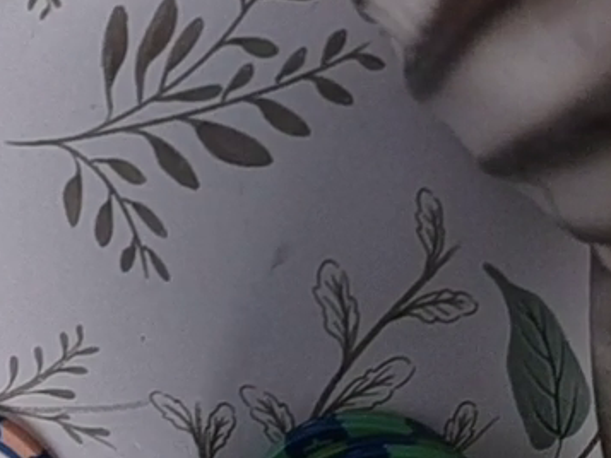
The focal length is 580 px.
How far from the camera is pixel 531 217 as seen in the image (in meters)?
0.089

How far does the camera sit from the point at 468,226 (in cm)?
9.0

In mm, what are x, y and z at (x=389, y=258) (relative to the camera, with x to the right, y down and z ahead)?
(13, 5, 92)

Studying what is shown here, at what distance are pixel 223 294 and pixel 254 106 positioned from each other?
0.102 ft

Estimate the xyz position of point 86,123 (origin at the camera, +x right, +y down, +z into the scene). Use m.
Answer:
(-0.039, -0.018, 0.097)

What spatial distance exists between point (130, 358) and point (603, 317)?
3.04 inches

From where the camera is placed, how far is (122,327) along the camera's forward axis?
9.9 centimetres

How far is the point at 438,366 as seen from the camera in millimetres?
93

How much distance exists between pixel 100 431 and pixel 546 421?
82 millimetres

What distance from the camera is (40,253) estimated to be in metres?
0.100

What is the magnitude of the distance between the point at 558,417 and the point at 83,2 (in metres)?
0.112

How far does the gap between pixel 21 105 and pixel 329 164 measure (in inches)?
2.31

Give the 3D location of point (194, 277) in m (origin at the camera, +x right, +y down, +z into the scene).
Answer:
(-0.019, 0.008, 0.097)

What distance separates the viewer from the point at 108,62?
95mm

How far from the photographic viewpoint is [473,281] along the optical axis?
0.091m

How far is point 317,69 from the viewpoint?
9.1 cm

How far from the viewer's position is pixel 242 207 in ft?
0.310

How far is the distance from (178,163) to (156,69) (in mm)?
17
